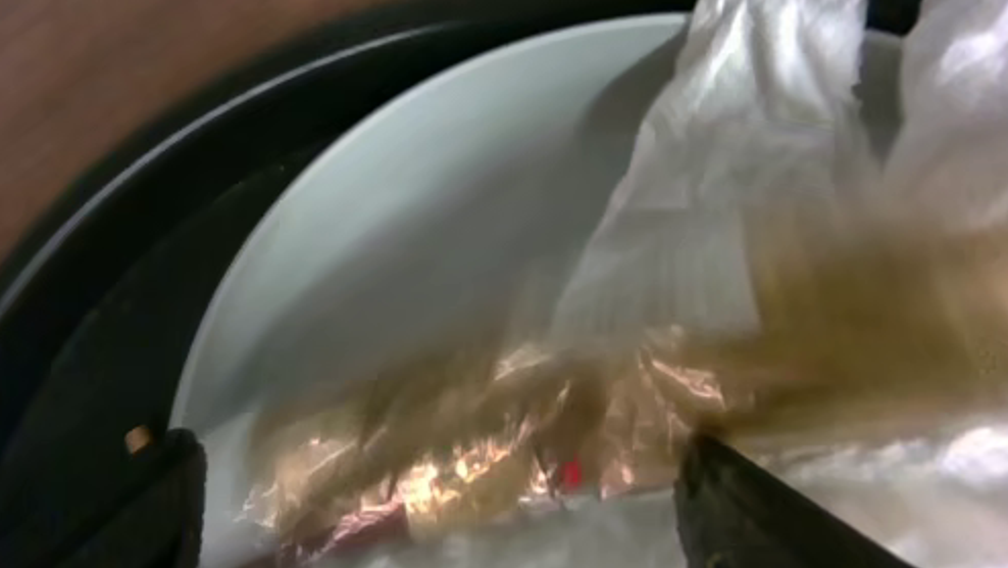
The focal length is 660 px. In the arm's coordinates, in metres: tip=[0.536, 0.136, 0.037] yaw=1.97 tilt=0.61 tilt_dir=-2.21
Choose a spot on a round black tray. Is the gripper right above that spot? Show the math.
Round black tray: at (15, 472)
Where the gripper would land: (510, 410)
Gap right in the image ≈ -0.132 m
Gap up in the image ≈ -0.025 m
Image right, in the arm's axes = (cos(yaw), sin(yaw)) = (cos(1.97), sin(1.97)) = (-0.389, 0.921)
Image up, in the arm's axes = (-sin(yaw), cos(yaw)) = (-0.921, -0.389)
Move = gap right * image right + gap up * image up = -0.132 * (-0.389, 0.921) + (-0.025) * (-0.921, -0.389) = (0.074, -0.112) m
New position = tip + move = (0.536, 0.136) + (0.074, -0.112) = (0.610, 0.024) m
Length of the move = sqrt(0.074^2 + (-0.112)^2) = 0.134 m
Lined up (within 0.02 m)? 0.134 >= 0.02, so no
